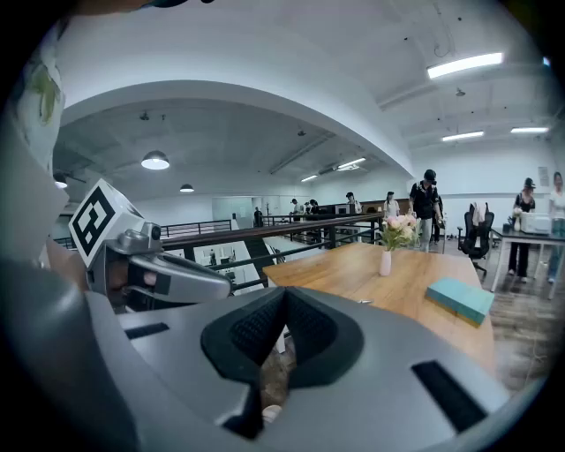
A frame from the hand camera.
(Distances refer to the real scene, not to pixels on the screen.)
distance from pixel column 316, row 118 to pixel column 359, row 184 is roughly 5.190m
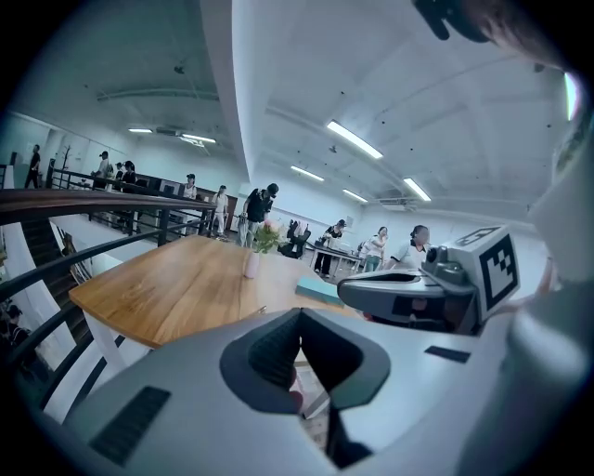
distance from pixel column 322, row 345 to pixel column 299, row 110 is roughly 3.644m
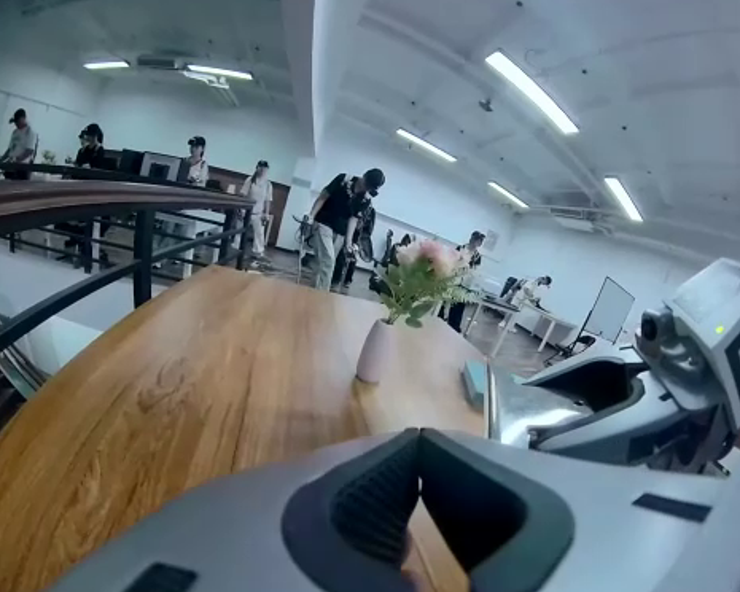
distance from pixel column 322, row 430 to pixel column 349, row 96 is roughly 5.041m
